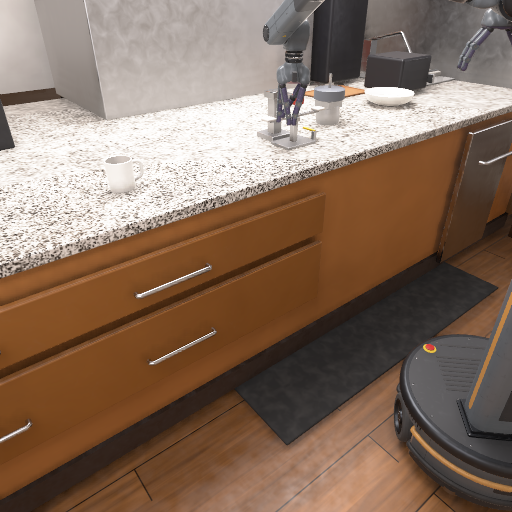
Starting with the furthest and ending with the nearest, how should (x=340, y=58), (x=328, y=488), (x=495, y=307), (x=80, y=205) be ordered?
(x=340, y=58) → (x=495, y=307) → (x=328, y=488) → (x=80, y=205)

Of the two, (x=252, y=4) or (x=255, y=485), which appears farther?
(x=252, y=4)

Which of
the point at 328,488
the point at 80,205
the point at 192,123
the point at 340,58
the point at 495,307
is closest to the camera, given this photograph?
the point at 80,205

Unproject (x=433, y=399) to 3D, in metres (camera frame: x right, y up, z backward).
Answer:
(0.598, -0.483, -1.445)

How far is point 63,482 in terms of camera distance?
1.42m

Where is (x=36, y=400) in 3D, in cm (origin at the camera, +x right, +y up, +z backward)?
(-61.1, -40.2, -119.5)

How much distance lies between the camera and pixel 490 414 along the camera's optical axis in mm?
1277

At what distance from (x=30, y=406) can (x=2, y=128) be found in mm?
1091

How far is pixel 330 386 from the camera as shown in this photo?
5.916 feet

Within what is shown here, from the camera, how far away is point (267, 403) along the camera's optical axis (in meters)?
1.73

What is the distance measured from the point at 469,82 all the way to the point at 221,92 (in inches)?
65.68

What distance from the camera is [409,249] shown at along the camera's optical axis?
2.29 m

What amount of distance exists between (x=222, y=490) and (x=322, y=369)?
66.1 cm

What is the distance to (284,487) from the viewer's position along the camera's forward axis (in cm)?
145.9

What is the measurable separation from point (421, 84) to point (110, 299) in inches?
88.39

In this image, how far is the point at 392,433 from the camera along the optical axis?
1.63m

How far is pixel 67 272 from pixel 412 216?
5.461 ft

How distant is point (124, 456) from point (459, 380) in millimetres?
1231

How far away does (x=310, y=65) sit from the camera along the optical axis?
2701mm

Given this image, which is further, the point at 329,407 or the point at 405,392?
the point at 329,407

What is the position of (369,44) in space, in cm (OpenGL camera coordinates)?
(80.2, 149.4, -303.2)

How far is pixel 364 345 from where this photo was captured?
2007mm

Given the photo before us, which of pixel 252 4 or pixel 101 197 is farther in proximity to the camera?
pixel 252 4
